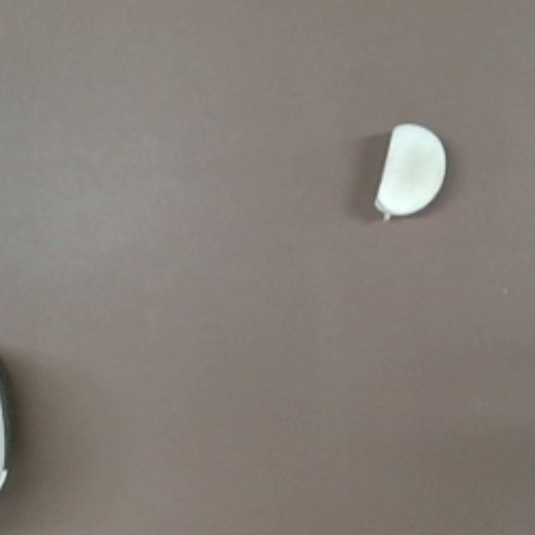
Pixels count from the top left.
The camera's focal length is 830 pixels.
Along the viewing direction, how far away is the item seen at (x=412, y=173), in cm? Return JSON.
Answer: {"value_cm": 57.9}
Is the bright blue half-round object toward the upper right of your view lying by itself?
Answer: The half-round object is lying by itself, but it's white rather than bright blue.
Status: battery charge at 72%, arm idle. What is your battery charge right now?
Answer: My battery charge is at 72%.
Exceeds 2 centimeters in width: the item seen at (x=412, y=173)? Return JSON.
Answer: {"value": true}
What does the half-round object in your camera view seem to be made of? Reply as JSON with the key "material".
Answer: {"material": "plastic"}
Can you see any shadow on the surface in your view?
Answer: Yes, you can.
